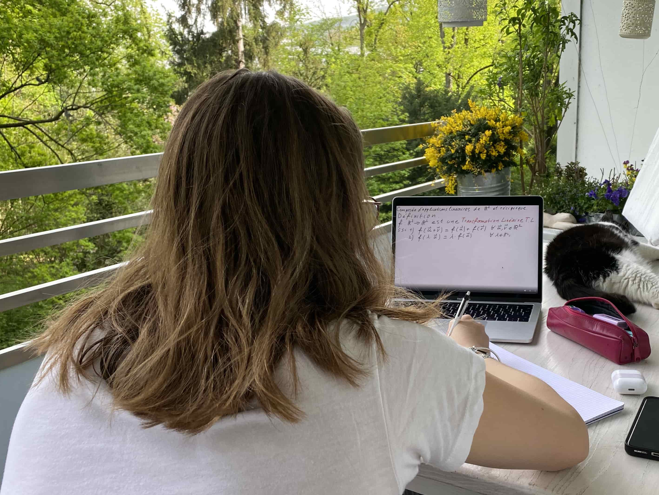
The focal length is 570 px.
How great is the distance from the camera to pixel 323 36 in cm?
707

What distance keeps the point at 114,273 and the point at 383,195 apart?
3.13 meters

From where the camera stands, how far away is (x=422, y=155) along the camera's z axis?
710 centimetres

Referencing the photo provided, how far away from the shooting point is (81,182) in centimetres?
215

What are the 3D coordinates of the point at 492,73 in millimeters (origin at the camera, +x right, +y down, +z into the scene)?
(1206, -1287, 4256)

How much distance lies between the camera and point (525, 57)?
3.78 m

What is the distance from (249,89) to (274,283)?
219 mm

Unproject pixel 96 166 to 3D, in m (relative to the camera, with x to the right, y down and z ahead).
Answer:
(-0.91, -0.32, 2.23)

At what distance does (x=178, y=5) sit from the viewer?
6.15 metres

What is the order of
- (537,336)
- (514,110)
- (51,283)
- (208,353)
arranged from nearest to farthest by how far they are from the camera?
(208,353) → (537,336) → (51,283) → (514,110)

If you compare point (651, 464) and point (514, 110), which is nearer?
point (651, 464)

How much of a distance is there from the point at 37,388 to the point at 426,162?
333 centimetres

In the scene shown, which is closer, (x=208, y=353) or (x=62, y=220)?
(x=208, y=353)

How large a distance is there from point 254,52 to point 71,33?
6.66 ft

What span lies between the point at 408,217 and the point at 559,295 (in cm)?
42

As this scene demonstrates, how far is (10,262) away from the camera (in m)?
4.91

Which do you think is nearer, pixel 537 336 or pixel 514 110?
pixel 537 336

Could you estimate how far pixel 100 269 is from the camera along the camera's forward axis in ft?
8.01

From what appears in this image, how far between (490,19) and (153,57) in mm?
4449

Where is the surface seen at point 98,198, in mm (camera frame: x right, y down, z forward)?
(-2347, -494, 5780)

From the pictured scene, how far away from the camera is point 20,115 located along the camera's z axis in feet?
17.3

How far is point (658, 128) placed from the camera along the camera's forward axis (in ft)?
6.69

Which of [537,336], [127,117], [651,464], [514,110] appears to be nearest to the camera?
[651,464]
